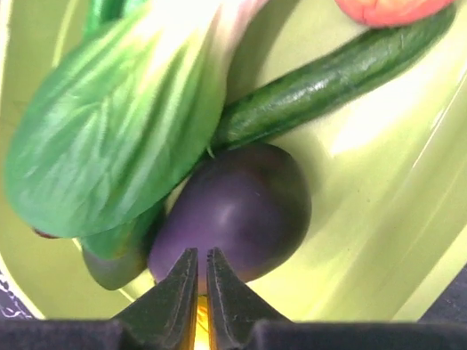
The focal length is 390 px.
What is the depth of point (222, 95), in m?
0.199
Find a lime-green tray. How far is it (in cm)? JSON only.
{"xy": [398, 212], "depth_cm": 22.1}
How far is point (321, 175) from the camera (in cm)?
24.3
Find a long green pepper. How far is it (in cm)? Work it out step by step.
Pixel: (336, 77)
Edge pixels: (323, 56), (347, 101)
Apparent size = sqrt((347 - 323)^2 + (101 - 56)^2) = 51 px
True size ≈ 2.8 cm
Depth = focal length * true size / apparent size = 390 * 2.8 / 51 = 21.4 cm
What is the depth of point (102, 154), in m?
0.195
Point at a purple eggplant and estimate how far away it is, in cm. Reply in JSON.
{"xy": [238, 212], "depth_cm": 19.9}
